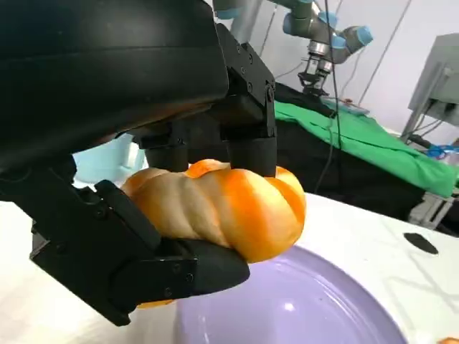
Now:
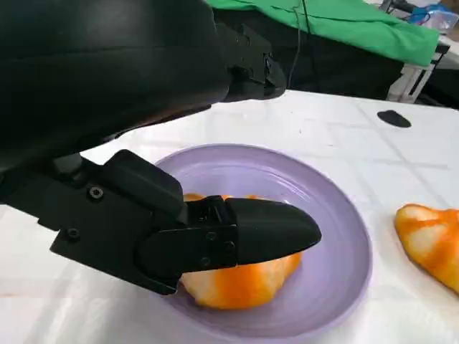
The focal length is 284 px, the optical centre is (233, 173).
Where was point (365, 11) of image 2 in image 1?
[390, 140]
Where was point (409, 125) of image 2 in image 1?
[436, 252]
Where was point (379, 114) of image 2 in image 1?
[405, 235]
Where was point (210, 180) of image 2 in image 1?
[250, 270]
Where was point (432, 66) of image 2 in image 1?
[452, 199]
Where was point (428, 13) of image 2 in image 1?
[444, 151]
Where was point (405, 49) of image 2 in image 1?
[427, 179]
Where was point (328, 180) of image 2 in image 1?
[366, 293]
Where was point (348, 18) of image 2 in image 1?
[375, 143]
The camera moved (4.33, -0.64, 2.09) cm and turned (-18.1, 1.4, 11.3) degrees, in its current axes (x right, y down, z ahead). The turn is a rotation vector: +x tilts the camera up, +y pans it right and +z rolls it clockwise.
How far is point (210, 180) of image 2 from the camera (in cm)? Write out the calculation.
Match in image 1: (250, 270)
Lens distortion: small
Corrected for the turn = (250, 270) rotated by (18.1, -1.4, -11.3) degrees = (251, 173)
Parallax in x = 251 - 210 = 41 px
Pixels from centre = 251 - 233 = 18 px
Depth = (focal length × move right - pixels from centre × move ahead) / parallax = (284 × 4.33 - 18 × 2.09) / 41 = (1229.72 - 37.62) / 41 = 1192.1 / 41 = 29.1 cm
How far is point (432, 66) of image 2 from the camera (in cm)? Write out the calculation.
Match in image 1: (452, 199)
Lens distortion: small
Corrected for the turn = (452, 199) rotated by (18.1, -1.4, -11.3) degrees = (443, 64)
Parallax in x = 443 - 432 = 11 px
Pixels from centre = 443 - 233 = 210 px
Depth = (focal length × move right - pixels from centre × move ahead) / parallax = (284 × 4.33 - 210 × 2.09) / 11 = (1229.72 - 438.9) / 11 = 790.82 / 11 = 71.9 cm
